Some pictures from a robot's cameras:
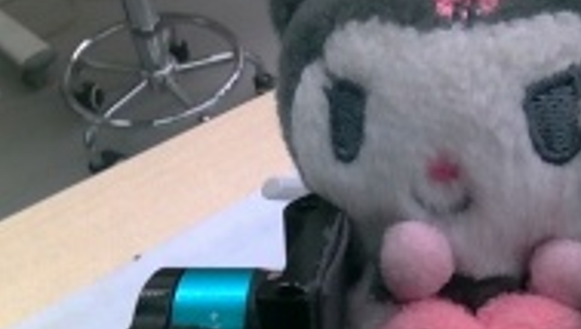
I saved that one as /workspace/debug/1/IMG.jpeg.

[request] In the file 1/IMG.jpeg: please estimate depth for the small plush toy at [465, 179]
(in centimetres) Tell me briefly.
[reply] 8.2 cm from the camera.
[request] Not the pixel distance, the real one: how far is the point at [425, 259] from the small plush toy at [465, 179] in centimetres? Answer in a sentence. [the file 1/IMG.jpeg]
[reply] It comes to 1.1 cm.
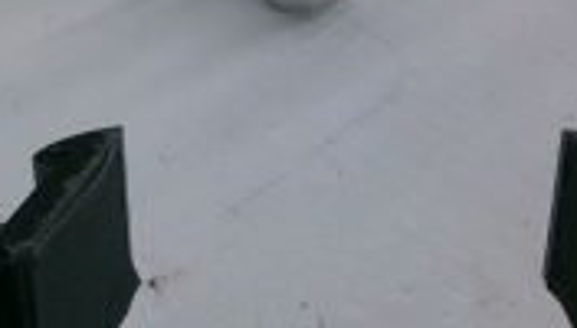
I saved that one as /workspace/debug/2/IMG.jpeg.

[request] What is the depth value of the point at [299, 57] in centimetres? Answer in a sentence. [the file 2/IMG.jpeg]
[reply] Its depth is about 33.1 cm.
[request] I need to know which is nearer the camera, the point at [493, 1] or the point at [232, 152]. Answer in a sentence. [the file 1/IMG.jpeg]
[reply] The point at [493, 1] is closer.
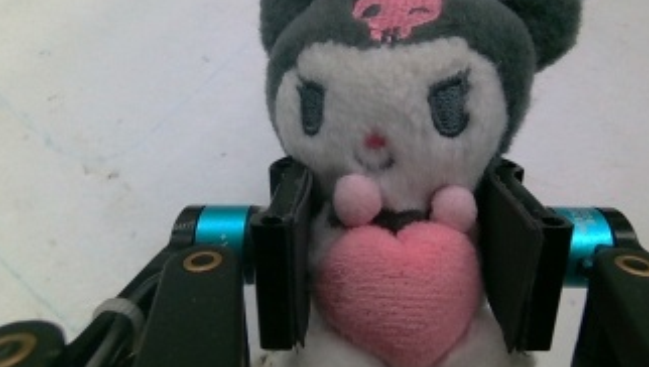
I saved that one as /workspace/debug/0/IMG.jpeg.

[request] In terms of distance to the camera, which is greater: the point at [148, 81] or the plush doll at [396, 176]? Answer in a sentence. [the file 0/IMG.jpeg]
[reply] It's the point at [148, 81].
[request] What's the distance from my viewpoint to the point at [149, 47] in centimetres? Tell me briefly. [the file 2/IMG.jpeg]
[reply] About 33.0 cm from the camera.
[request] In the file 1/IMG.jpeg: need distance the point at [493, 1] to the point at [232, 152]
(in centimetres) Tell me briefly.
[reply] Just about 30.3 cm.
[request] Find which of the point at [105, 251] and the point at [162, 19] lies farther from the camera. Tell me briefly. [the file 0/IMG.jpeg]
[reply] Probably the point at [162, 19].
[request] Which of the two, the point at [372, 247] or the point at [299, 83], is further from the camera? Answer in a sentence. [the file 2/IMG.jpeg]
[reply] It would be the point at [299, 83].
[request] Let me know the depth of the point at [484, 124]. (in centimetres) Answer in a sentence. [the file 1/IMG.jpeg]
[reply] Its depth is about 7.9 cm.
